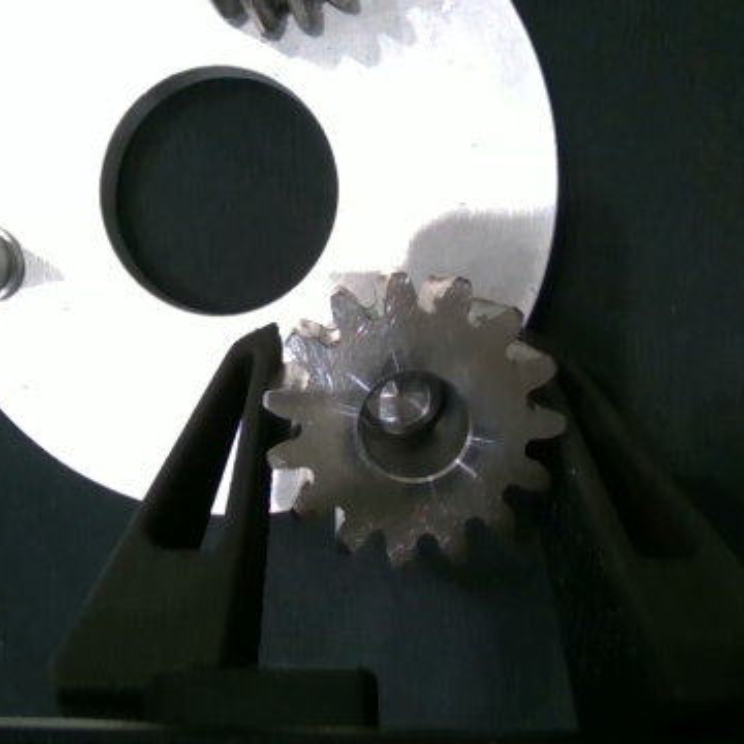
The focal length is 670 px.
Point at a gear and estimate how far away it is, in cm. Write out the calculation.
Location: (410, 381)
Opposite edges: (395, 273), (428, 534)
Size in pixels = √((428 - 395)² + (534 - 273)²) = 263 px
Real size ≈ 3.7 cm
Depth = focal length × real size / size in pixels = 670 × 3.7 / 263 = 9.4 cm
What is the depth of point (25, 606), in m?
0.162
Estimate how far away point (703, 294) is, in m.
0.138
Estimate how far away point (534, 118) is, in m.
0.129
